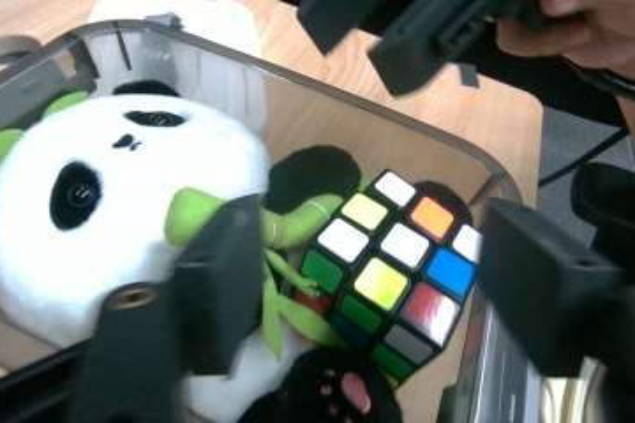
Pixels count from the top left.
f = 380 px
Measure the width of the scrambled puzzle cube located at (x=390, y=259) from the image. Roughly 5.4 centimetres.
